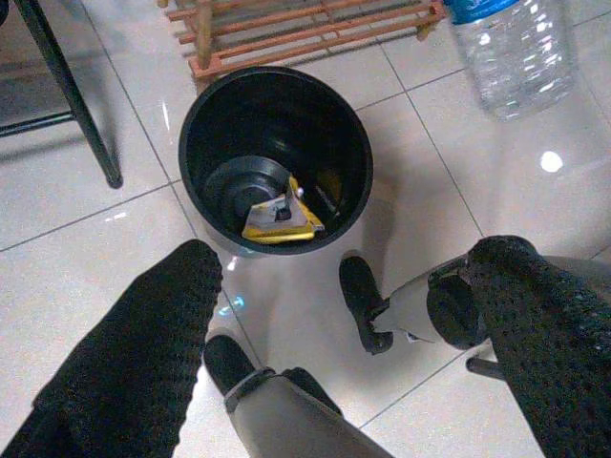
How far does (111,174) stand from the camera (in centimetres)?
62.1

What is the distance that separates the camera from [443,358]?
2.449 feet

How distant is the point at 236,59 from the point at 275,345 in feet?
1.716

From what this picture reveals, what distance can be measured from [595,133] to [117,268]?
1144mm

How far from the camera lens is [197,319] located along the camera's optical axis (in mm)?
85

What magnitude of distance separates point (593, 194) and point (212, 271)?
1117mm

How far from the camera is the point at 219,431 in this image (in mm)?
622

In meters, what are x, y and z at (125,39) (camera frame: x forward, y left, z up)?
(0.692, 0.330, 0.343)

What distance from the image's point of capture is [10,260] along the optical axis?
58.8 centimetres

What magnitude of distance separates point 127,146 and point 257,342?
1.326 feet

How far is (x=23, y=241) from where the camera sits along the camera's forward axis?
1.964 ft

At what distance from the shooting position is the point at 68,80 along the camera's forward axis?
0.461 m

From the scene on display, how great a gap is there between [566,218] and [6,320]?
3.683 ft

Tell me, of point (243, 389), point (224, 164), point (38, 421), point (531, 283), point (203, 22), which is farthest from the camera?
point (224, 164)

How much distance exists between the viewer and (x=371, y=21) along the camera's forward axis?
0.772 m

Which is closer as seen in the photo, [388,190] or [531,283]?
[531,283]

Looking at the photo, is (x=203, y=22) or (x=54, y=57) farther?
(x=203, y=22)

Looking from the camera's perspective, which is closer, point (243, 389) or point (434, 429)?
point (243, 389)

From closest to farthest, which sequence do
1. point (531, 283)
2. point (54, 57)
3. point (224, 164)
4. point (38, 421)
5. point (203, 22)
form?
1. point (38, 421)
2. point (531, 283)
3. point (54, 57)
4. point (203, 22)
5. point (224, 164)

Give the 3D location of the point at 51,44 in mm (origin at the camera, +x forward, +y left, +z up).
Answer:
(417, 280, 202)

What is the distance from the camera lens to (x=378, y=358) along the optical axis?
0.711m

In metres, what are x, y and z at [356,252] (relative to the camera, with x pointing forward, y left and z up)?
(0.743, -0.093, -0.044)

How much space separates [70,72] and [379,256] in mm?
569
